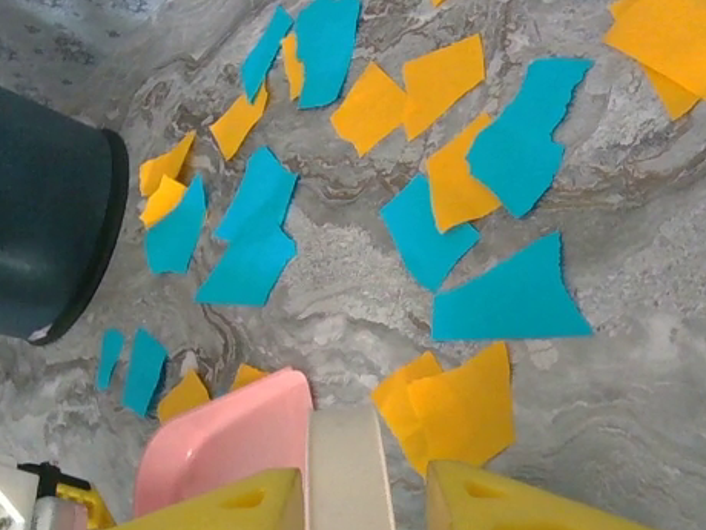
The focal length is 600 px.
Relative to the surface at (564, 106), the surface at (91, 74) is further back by 18 inches.
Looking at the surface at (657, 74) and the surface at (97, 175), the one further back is the surface at (97, 175).
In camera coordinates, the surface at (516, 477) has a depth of 9 inches.
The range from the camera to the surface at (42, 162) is 20 inches.
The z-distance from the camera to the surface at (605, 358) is 9 inches.
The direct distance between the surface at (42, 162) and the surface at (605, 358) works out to 19 inches.
